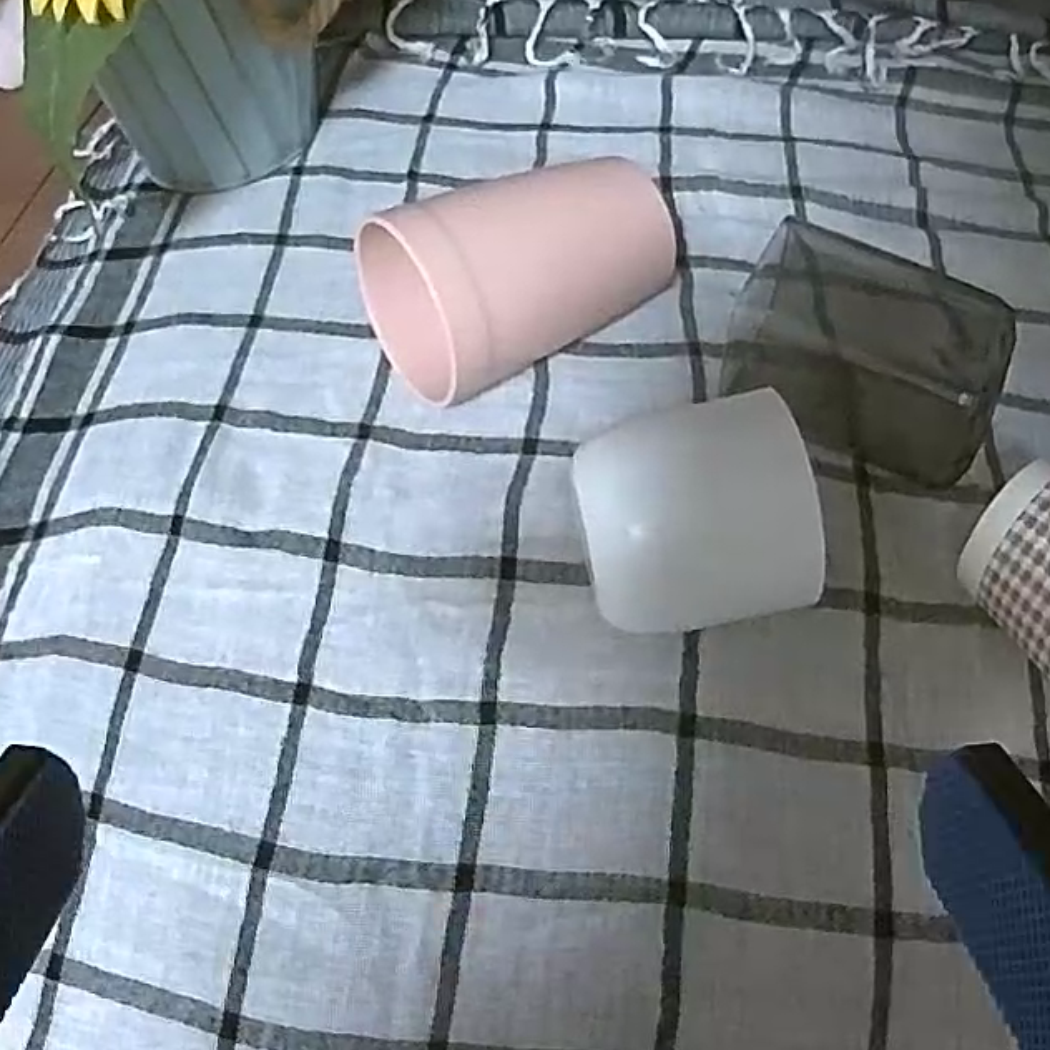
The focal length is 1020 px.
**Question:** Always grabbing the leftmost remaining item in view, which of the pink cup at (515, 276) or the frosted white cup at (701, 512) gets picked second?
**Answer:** The frosted white cup

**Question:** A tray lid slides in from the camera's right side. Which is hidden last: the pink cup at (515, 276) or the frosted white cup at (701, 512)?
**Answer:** The pink cup

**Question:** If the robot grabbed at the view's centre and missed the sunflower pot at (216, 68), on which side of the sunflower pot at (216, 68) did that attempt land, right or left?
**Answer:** Right

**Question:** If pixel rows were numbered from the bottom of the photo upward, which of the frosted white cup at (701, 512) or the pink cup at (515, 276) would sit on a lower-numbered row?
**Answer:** The frosted white cup

